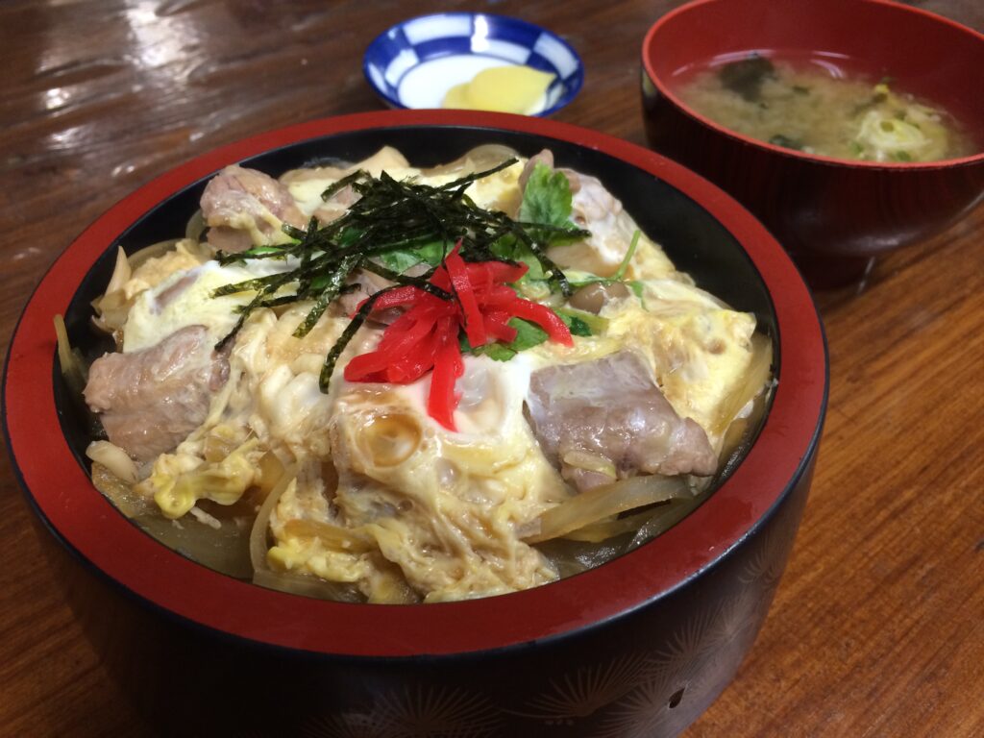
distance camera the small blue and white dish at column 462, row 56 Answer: Approximately 53.4 centimeters.
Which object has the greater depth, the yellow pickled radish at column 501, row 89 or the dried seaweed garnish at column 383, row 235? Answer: It would be the yellow pickled radish.
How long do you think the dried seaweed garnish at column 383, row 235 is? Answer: Best guess, 9.4 centimeters.
